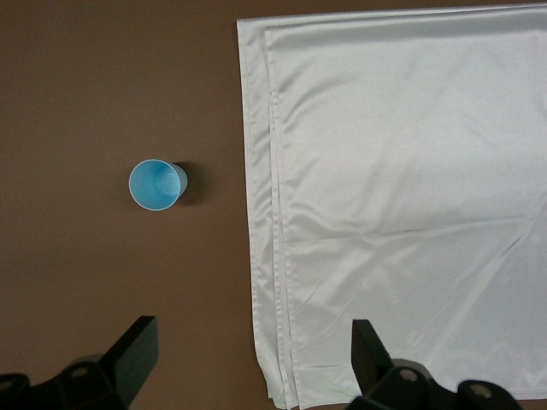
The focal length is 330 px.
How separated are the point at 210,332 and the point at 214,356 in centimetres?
4.9

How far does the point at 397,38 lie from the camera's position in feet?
1.732

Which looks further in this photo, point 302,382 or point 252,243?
point 302,382

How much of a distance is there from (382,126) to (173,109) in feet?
1.148

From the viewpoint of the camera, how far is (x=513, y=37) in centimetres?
52.9

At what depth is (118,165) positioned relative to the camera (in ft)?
1.848

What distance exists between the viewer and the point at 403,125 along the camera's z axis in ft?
1.809

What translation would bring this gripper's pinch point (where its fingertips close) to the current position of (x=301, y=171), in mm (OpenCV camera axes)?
(53, -126, 399)

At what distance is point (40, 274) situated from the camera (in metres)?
0.591

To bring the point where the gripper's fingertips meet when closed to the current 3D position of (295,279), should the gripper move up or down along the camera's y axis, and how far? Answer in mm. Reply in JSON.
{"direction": "down", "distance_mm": 65}

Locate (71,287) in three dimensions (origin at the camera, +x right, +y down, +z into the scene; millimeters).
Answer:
(-371, 143, 595)

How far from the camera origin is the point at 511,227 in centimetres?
58.1

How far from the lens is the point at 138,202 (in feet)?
1.606

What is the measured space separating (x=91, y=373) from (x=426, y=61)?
60.2 cm

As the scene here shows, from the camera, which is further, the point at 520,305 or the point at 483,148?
the point at 520,305

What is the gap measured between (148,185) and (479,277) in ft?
1.973

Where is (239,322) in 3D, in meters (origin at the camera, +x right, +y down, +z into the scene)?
(-0.067, 0.210, 0.609)

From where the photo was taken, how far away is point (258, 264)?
0.590m

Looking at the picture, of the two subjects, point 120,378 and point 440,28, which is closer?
point 120,378

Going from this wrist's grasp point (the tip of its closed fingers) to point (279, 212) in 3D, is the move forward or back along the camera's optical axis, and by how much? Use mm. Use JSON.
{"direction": "forward", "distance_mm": 410}

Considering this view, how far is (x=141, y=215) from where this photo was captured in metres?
0.577

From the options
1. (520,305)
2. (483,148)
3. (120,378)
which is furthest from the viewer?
(520,305)

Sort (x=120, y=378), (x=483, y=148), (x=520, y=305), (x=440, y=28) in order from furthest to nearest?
1. (x=520, y=305)
2. (x=483, y=148)
3. (x=440, y=28)
4. (x=120, y=378)

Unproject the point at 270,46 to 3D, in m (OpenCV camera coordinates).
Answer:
(-0.009, -0.260, 0.528)

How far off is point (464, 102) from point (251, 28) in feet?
1.213

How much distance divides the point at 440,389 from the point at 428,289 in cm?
55.0

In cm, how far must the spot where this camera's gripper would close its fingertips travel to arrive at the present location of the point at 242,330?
48.0
